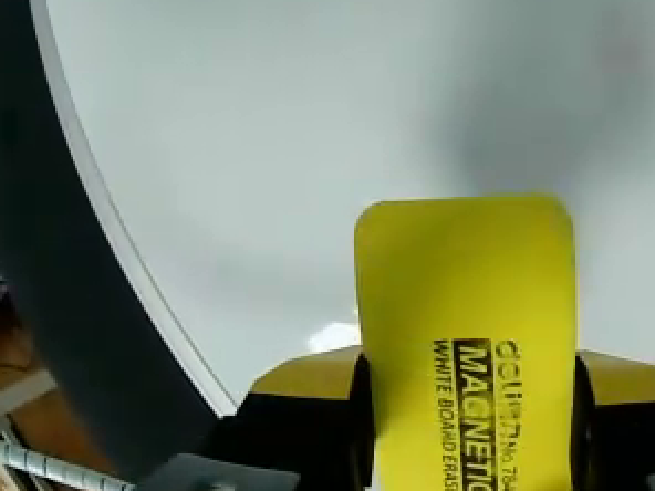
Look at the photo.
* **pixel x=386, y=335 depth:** 4.0 inches.
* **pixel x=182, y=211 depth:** 9.9 inches.
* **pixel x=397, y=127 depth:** 8.3 inches.
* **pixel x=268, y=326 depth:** 9.8 inches.
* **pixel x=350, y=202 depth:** 8.8 inches.
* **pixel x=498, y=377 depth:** 3.7 inches.
